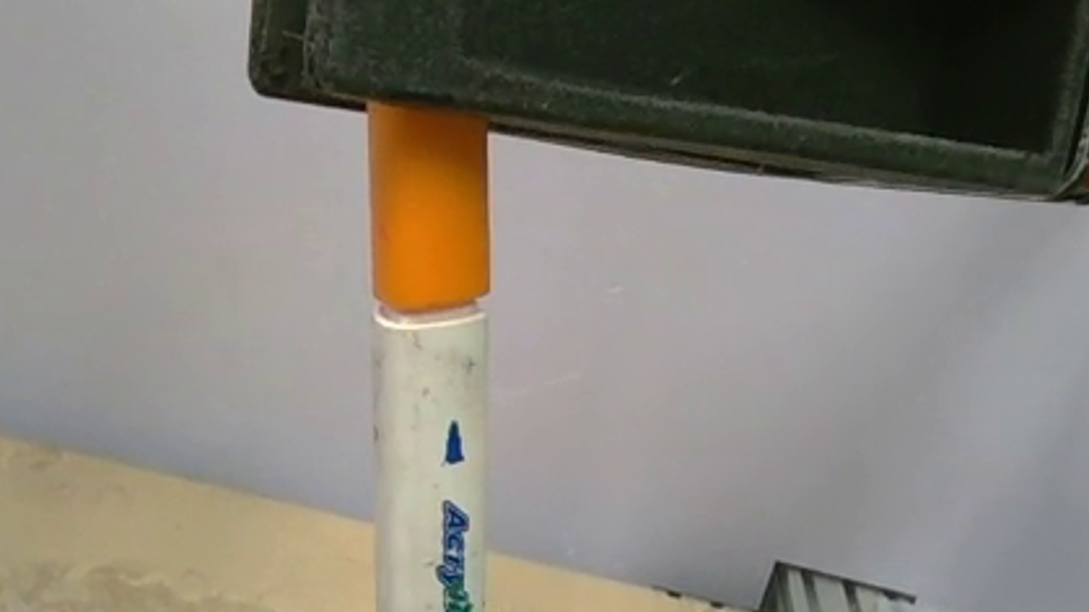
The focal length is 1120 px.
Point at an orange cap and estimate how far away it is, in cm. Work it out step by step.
Position in the image: (429, 143)
Endpoints: (371, 209), (485, 206)
Size in the image = sqrt((485 - 371)**2 + (209 - 206)**2) = 114 px
True size ~ 1.1 cm
Distance = focal length * true size / size in the image = 1120 * 1.1 / 114 = 10.8 cm
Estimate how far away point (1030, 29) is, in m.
0.117
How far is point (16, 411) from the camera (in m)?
0.769
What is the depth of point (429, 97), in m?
0.099
